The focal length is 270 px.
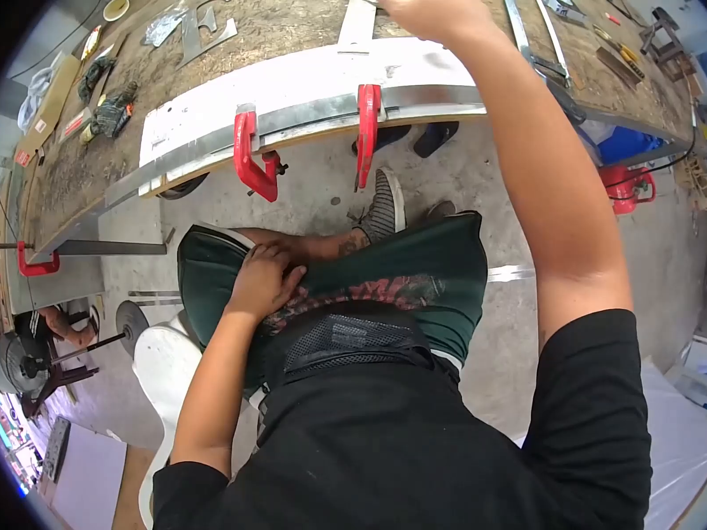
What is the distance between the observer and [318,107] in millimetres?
238

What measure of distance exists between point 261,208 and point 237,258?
2.187 ft

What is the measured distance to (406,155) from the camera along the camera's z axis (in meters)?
1.020

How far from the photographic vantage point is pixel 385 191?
0.599 meters

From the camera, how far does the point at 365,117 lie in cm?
21.6

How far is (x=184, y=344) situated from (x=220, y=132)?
0.672 m

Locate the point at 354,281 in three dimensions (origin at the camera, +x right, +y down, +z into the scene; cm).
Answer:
(0.2, 2.8, 45.7)

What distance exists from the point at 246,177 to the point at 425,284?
1.084 feet

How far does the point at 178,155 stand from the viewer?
246mm

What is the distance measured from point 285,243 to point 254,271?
120mm

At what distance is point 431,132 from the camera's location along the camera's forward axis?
1.000 meters

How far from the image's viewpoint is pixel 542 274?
0.633 ft

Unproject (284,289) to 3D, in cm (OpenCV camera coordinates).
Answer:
(-10.8, 3.9, 41.7)

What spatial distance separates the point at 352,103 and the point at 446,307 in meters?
0.348

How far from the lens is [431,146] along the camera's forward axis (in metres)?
1.014

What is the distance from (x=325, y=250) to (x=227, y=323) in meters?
0.272

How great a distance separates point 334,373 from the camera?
29.1 centimetres

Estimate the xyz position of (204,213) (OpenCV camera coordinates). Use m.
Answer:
(-0.659, -0.224, 1.054)
